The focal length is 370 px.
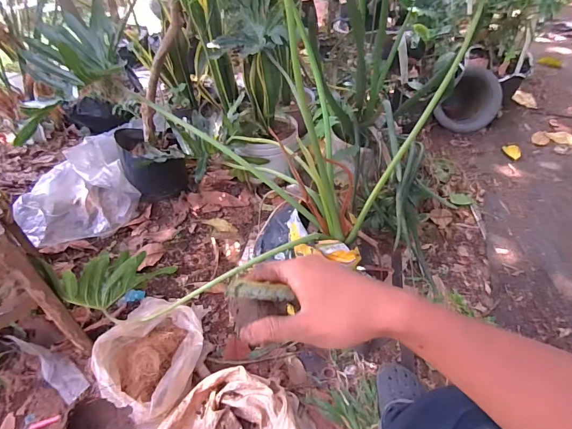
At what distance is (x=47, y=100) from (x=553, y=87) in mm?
2186

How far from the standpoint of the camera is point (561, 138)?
1.56 m

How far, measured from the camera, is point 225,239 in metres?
1.19

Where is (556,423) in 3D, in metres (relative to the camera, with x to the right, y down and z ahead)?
(0.192, 0.149, 0.265)

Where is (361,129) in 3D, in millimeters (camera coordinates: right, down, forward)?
(221, -249, 1084)

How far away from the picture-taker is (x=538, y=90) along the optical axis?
1868mm

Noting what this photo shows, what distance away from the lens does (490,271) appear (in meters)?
1.06

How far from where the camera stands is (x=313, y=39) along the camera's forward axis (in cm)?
227.1

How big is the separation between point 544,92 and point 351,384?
1806 mm

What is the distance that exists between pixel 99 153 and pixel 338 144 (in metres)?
0.88

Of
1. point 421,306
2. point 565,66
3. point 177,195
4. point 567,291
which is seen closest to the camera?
point 421,306

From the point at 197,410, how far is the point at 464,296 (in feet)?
2.43

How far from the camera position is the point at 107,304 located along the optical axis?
2.632ft

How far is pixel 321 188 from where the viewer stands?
70.8 cm

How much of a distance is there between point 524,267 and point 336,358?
0.62 meters

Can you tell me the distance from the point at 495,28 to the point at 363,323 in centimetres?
186.8

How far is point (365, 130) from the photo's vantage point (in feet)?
3.54

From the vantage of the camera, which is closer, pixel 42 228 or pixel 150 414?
pixel 150 414

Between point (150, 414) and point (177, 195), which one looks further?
point (177, 195)

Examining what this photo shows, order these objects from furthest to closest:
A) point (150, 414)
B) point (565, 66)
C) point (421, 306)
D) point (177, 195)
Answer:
point (565, 66) > point (177, 195) > point (150, 414) > point (421, 306)

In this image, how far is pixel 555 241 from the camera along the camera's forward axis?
3.653 feet

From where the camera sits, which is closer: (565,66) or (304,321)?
(304,321)

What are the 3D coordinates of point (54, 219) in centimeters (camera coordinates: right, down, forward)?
(-75.9, 1.5, 120.7)
